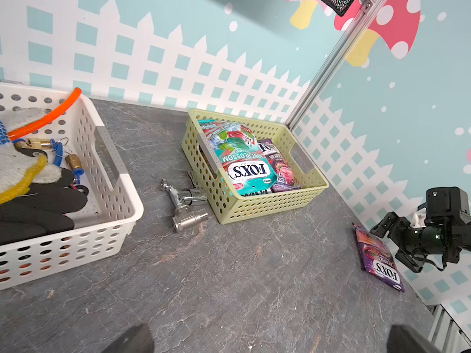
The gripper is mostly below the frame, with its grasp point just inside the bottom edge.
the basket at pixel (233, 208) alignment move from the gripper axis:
left: 5.3 cm and down: 11.0 cm
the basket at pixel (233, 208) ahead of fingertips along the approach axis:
30.2 cm
